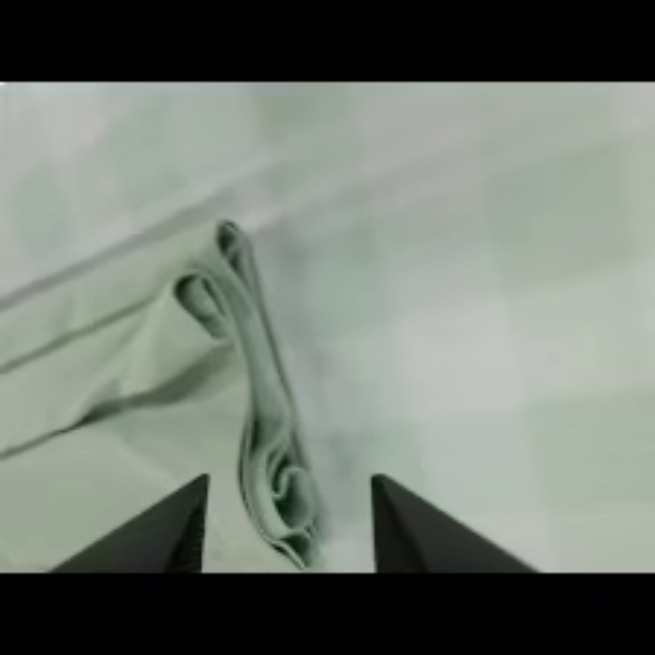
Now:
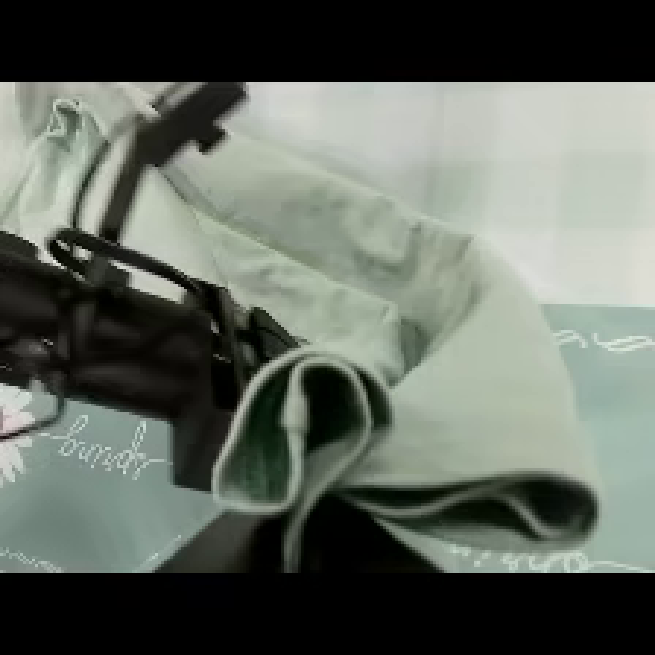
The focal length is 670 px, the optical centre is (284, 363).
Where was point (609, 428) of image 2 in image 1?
out of view
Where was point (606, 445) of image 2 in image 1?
out of view
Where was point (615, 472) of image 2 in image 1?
out of view
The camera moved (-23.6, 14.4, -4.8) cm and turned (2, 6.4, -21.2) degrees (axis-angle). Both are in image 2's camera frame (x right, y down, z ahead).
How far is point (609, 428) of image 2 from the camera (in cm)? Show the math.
In image 1: out of view, so can't triangulate
Depth by eye: about 36.3 cm
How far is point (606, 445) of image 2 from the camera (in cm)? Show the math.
In image 1: out of view, so can't triangulate
Depth by eye: about 36.4 cm
